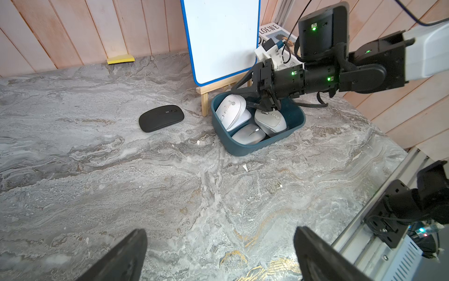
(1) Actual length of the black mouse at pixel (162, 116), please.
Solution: 10.6 centimeters
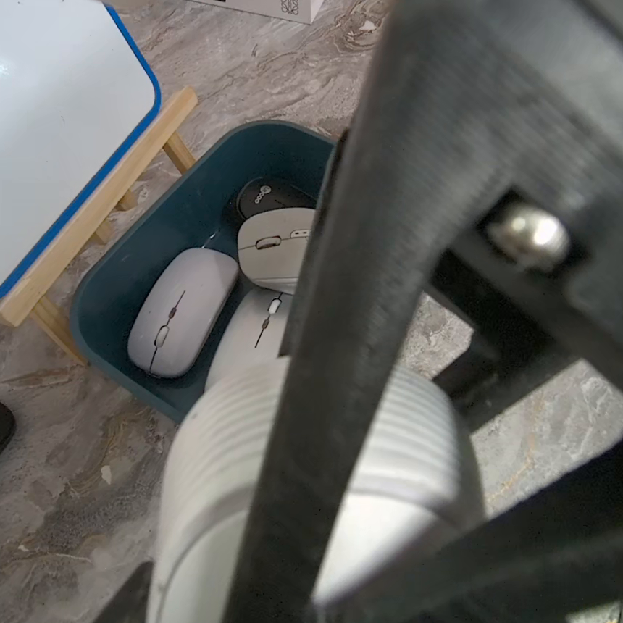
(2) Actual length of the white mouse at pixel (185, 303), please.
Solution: 10.5 centimeters
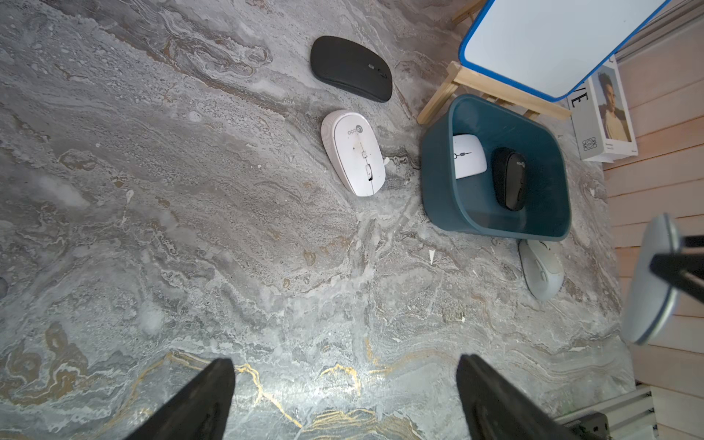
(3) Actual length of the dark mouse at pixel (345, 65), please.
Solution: 10.6 centimeters
